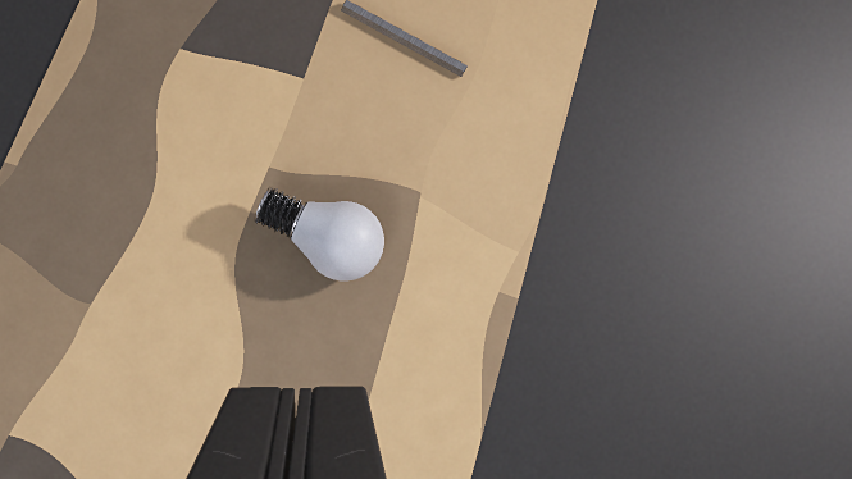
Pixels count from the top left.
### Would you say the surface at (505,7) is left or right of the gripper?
Right.

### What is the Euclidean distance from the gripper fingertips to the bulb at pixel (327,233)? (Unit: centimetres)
About 17.8 cm.

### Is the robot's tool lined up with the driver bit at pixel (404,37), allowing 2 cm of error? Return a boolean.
False

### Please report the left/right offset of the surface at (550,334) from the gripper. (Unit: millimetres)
91 mm right.

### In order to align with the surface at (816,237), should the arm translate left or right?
Right.

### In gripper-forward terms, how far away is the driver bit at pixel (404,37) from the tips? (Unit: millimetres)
About 246 mm.

